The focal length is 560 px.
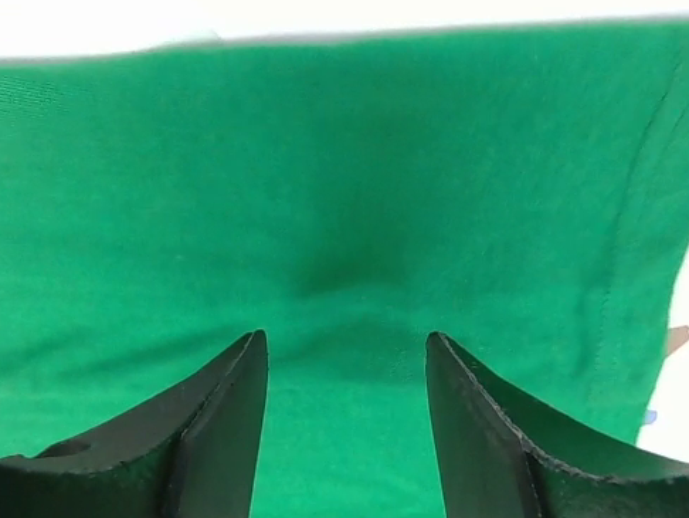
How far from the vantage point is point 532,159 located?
0.144 m

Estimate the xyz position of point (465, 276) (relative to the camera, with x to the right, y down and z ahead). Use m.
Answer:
(0.036, 0.005, 0.165)

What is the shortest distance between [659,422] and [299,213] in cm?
16.7

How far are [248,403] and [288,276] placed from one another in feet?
0.163

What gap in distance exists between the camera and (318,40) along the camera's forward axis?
126 mm

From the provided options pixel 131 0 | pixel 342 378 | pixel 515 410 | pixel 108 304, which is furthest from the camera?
pixel 342 378

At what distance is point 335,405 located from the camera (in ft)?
0.645

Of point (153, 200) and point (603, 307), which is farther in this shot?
point (603, 307)

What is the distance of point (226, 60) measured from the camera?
12.6 centimetres

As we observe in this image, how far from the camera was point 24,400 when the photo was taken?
0.188 meters

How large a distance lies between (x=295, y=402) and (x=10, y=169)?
113mm

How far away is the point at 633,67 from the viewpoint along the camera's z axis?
131 millimetres

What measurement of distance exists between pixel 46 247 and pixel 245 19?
0.083 metres

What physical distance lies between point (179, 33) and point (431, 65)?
0.057m

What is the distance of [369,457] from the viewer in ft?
0.711

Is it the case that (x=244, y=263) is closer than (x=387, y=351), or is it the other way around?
(x=244, y=263)

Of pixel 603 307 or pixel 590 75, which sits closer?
pixel 590 75

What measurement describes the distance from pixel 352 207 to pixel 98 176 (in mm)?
65

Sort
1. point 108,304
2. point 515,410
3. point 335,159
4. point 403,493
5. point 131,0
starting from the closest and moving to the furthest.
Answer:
1. point 515,410
2. point 131,0
3. point 335,159
4. point 108,304
5. point 403,493

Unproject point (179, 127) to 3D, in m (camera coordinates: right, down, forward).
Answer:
(-0.040, -0.032, 0.135)

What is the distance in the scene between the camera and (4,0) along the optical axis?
0.119m

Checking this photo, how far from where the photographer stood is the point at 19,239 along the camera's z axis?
0.151 m

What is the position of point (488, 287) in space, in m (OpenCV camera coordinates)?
(0.043, 0.009, 0.167)
